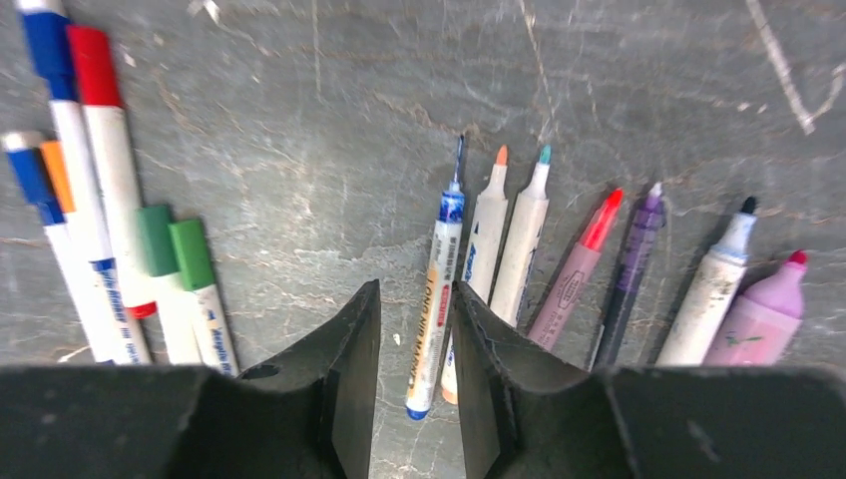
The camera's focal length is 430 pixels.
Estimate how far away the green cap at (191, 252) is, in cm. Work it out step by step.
True span: about 3.0 cm
Opposite edges: (184, 221), (200, 288)
Span in the image = sqrt((200 - 184)^2 + (288 - 221)^2) = 69 px
Distance from the camera = focal length * true span / span in the image = 430 * 3.0 / 69 = 18.7 cm
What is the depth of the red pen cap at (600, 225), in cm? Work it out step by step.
True span: about 2.6 cm
Opposite edges: (588, 248), (621, 191)
Span in the image = sqrt((621 - 588)^2 + (248 - 191)^2) = 66 px
Distance from the camera = focal length * true span / span in the image = 430 * 2.6 / 66 = 16.9 cm
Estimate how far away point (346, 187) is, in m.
0.18
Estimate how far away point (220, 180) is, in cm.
18.7
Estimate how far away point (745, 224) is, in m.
0.17
